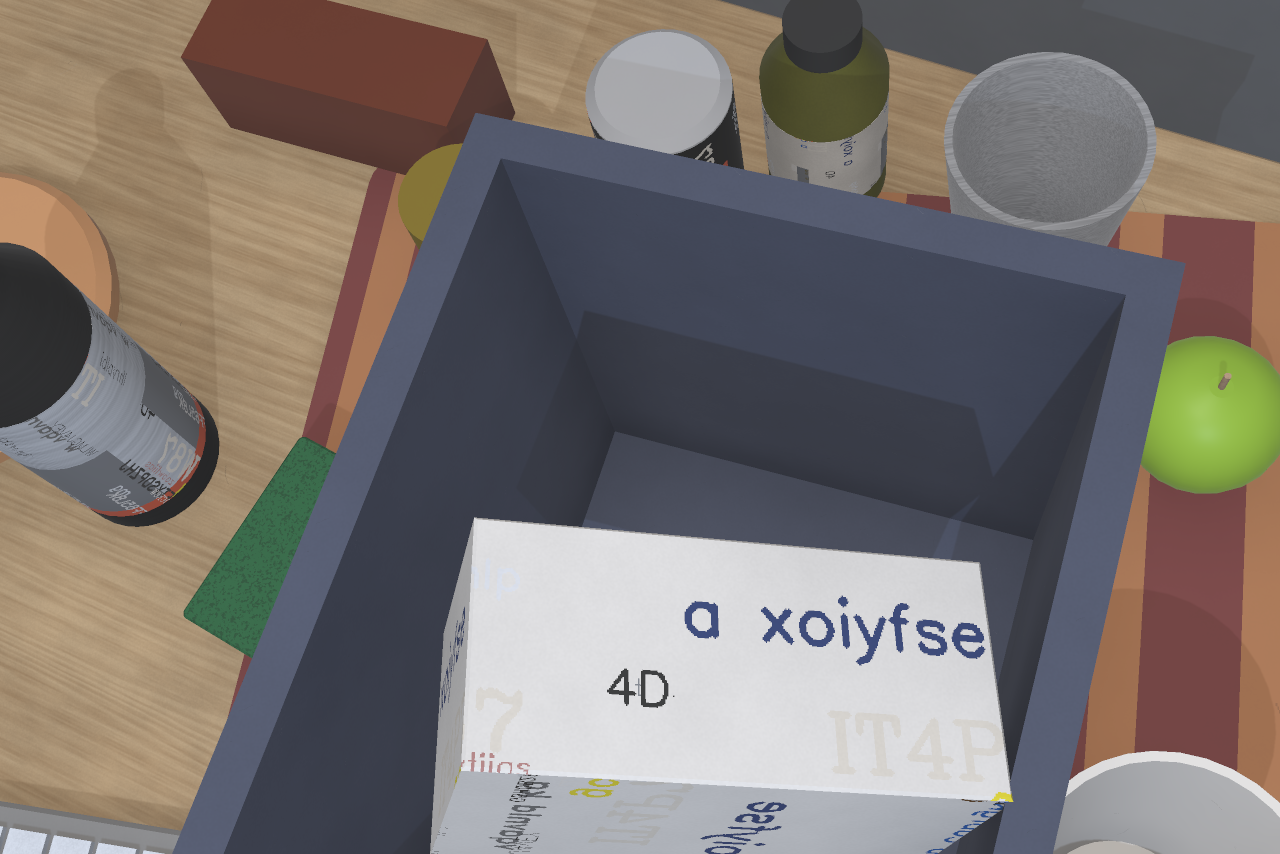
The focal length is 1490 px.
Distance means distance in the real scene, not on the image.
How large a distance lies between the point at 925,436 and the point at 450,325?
18.5 centimetres

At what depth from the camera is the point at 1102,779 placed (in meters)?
0.46

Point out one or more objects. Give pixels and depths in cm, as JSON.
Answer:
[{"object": "block", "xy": [344, 78], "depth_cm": 64.1}, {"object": "cup", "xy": [1049, 146], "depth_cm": 58.7}]

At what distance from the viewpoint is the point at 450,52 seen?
63.9 centimetres

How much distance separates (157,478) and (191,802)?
0.13 m

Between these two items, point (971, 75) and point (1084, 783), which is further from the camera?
point (971, 75)

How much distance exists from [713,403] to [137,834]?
0.28 meters

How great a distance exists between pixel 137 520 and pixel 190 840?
297 mm

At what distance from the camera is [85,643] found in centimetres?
62.6

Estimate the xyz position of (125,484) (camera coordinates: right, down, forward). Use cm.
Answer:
(-20.8, 2.3, 60.1)

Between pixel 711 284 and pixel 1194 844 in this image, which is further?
pixel 1194 844

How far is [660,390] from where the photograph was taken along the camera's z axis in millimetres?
559

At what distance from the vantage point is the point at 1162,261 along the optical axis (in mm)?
384

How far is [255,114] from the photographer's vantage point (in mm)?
685

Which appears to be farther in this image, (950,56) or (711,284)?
(950,56)

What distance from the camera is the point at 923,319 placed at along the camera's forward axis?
0.43 meters

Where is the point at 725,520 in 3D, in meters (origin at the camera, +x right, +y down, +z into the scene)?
(0.035, 0.038, 0.603)

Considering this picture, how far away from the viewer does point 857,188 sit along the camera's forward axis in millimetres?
627
